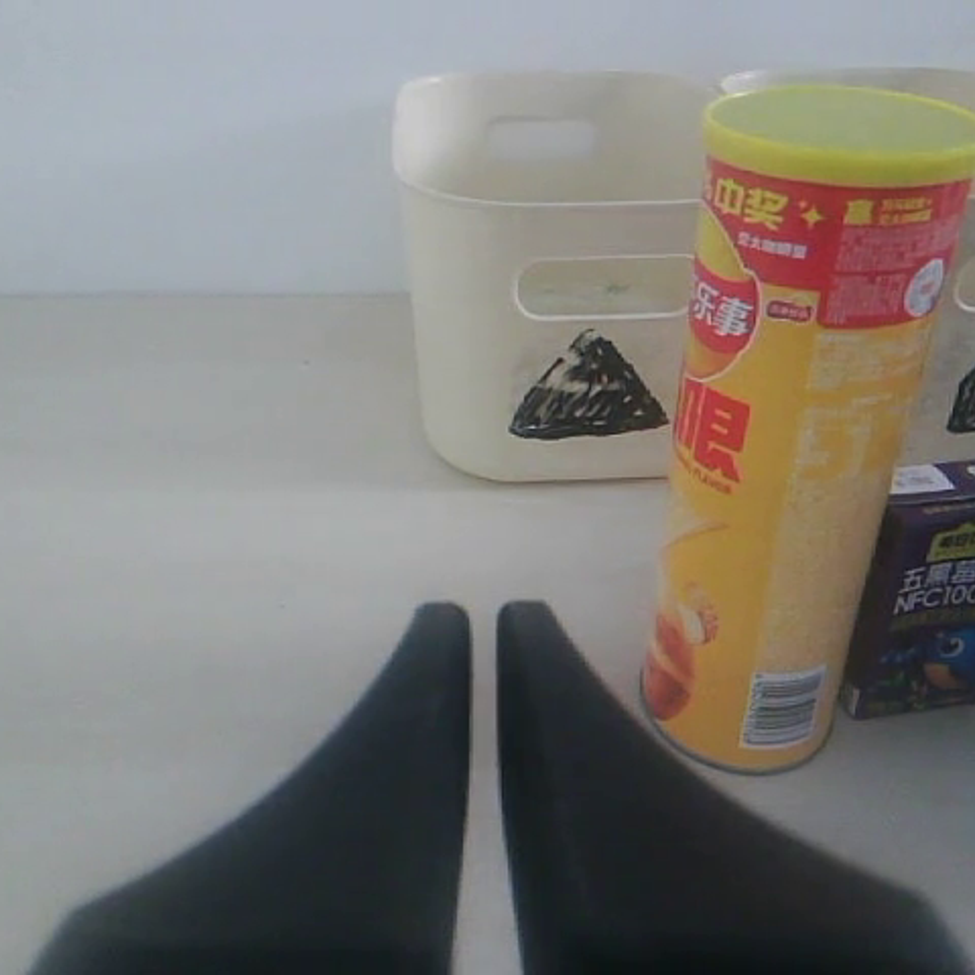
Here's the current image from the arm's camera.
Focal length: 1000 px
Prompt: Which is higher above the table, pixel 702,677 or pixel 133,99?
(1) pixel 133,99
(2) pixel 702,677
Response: (1) pixel 133,99

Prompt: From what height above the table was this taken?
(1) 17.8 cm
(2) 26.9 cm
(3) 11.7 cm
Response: (2) 26.9 cm

